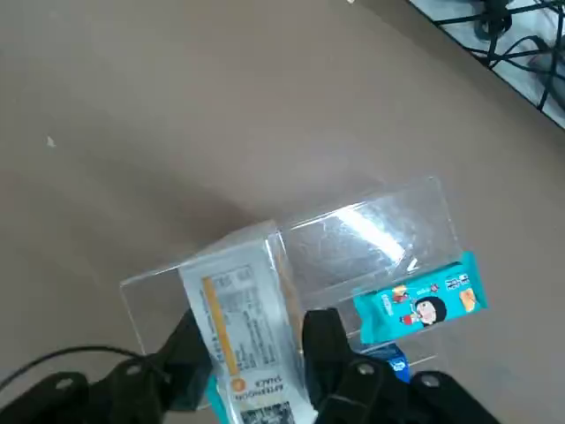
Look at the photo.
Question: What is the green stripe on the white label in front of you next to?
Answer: The stripe is orange-yellow, not green; it's beside printed text.

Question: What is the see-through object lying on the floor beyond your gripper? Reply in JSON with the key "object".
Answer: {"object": "clear plastic container"}

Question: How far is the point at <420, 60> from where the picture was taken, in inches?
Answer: 17.1 inches

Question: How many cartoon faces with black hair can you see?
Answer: Just one

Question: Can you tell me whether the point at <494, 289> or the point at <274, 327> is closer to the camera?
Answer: the point at <274, 327>

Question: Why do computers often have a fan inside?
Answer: A fan moves air through the computer to keep its parts from overheating.

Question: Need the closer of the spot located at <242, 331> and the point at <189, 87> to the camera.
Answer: the spot located at <242, 331>

